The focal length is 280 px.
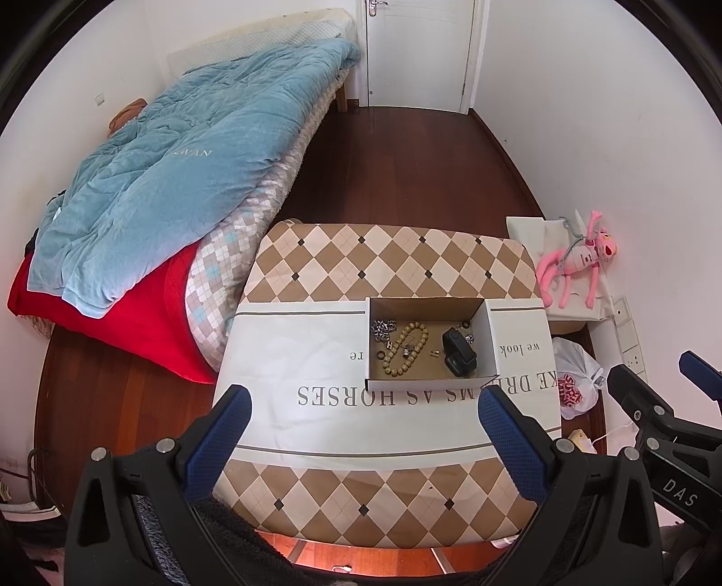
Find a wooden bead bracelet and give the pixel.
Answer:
[409, 345]

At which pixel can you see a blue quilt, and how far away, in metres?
[181,158], 0.438 metres

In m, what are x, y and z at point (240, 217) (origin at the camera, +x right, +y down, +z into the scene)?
(-0.277, -0.201, 0.560)

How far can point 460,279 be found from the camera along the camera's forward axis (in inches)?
19.19

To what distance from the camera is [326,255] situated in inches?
20.46

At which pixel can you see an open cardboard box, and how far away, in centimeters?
(478, 335), 40.4 centimeters

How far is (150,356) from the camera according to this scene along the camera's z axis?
0.578 metres

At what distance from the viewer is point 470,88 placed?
5.333 ft

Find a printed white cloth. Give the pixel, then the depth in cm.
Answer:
(280, 352), 42.7 cm

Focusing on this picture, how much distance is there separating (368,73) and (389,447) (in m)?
2.402

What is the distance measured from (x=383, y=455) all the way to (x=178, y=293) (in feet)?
1.475

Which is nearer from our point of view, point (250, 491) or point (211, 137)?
point (250, 491)

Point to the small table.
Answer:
[361, 253]

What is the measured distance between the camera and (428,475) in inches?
13.00

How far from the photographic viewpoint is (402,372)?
0.402 metres

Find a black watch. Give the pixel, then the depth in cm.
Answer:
(458,352), 36.9 cm

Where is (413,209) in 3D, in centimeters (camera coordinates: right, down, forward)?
(23.3, -45.3, 122.4)

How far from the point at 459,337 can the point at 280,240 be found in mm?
393

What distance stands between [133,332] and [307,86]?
973 mm

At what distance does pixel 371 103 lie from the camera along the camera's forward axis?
1.884 meters

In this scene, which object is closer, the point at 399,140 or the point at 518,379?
the point at 518,379

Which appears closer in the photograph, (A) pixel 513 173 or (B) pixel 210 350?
(B) pixel 210 350

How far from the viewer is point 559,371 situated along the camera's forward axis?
0.692 m
